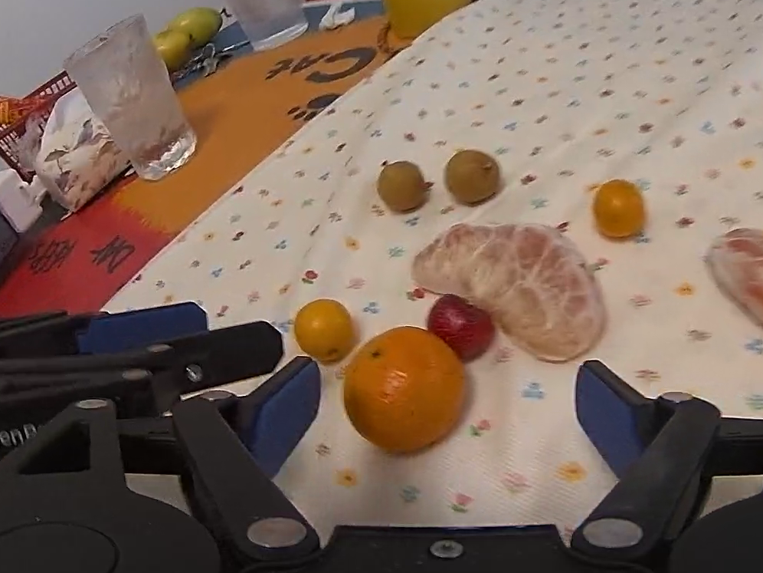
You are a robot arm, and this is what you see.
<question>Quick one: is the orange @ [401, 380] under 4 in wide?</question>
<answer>yes</answer>
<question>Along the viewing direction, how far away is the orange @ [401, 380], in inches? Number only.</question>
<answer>7.1</answer>
